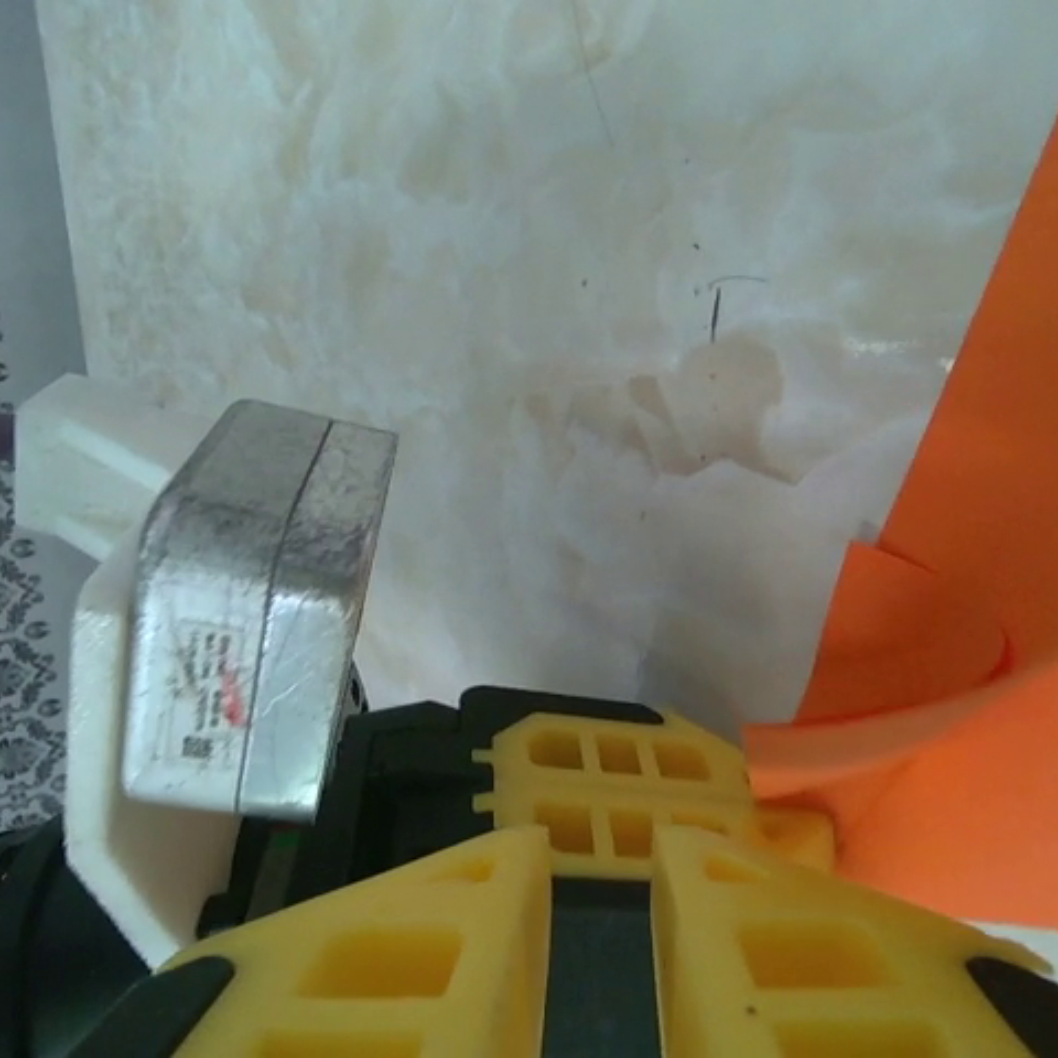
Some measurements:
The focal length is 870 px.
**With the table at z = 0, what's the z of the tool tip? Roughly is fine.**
about 75 mm

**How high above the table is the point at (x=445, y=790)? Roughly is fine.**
about 63 mm

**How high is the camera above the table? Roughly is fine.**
about 131 mm

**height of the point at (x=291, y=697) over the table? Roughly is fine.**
about 97 mm

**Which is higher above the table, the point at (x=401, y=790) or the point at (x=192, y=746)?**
the point at (x=192, y=746)

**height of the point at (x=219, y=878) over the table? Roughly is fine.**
about 96 mm

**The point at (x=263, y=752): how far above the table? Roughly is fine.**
about 99 mm

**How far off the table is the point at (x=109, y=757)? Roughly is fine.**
about 113 mm

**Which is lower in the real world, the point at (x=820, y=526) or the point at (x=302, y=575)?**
the point at (x=820, y=526)

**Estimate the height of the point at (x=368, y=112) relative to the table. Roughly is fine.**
about 0 mm

